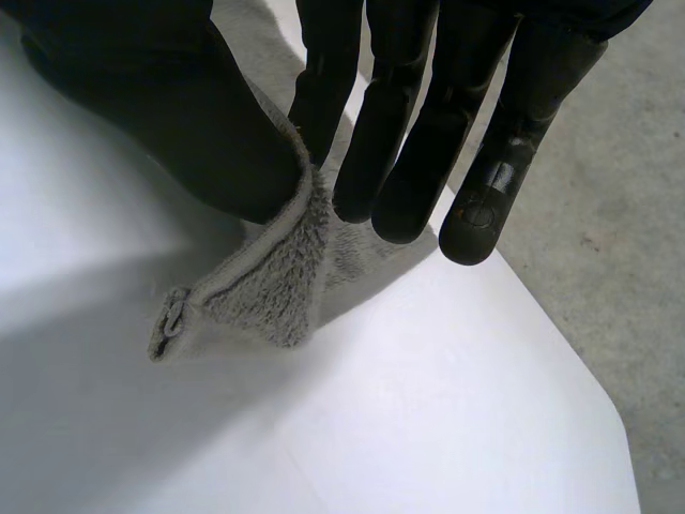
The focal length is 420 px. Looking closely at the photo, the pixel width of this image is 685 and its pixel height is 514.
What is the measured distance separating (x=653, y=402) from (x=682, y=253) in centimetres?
21.9

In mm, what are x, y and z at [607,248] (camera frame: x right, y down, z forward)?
(375, -6, 583)

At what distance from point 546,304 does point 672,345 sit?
0.163 metres

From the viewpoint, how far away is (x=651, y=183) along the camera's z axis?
1.784 ft

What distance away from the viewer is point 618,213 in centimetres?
56.8

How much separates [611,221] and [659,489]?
15.95 inches

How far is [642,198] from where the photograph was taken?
1.809ft

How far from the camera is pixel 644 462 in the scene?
24.37 inches

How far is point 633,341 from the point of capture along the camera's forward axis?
23.31 inches

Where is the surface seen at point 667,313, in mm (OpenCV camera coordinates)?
(445, 81, 566)

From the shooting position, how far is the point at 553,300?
2.072 feet

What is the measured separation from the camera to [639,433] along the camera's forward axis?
61.4 cm

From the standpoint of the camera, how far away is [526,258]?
639 millimetres

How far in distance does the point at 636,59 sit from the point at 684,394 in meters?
0.454

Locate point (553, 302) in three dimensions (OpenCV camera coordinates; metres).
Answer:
(0.324, 0.074, 0.632)

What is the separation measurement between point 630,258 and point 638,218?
55 mm

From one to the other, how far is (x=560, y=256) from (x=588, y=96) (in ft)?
0.725

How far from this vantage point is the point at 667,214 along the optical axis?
54.3 cm
